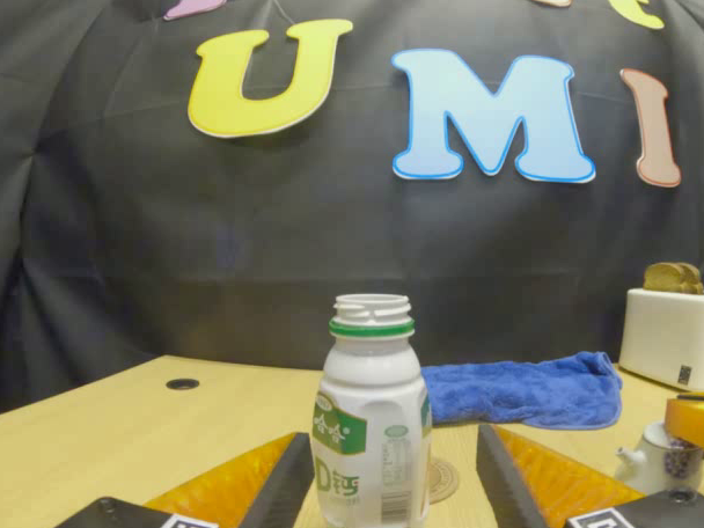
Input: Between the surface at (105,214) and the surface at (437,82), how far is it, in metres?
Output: About 0.771 m
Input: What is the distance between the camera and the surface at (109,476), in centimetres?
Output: About 26.7 cm
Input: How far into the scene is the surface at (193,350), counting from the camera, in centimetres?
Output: About 71.4 cm
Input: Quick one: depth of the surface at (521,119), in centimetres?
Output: About 64.1 cm
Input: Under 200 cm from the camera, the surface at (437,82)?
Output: Yes
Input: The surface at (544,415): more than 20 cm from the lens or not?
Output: Yes
